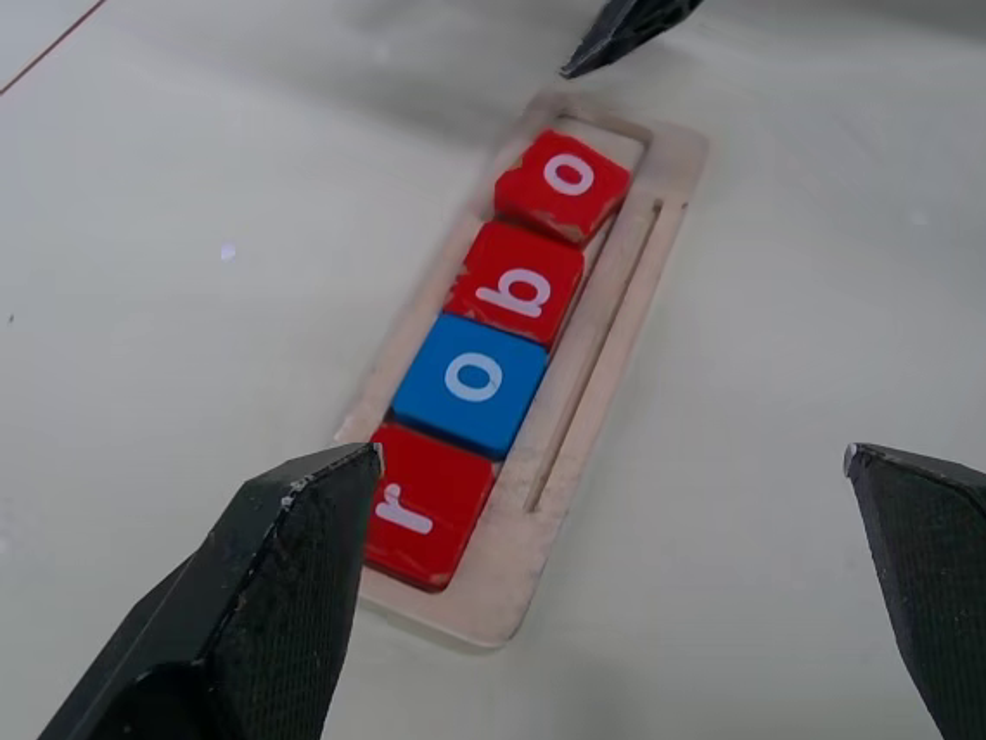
From the image, the width of the blue block at <474, 376> is estimated at 3 cm.
From the lens, the long narrow pale wooden tray at <481, 606> is about 15 cm away.
The direct distance between the blue block at <474, 376> and the long narrow pale wooden tray at <481, 606> works out to 6 cm.
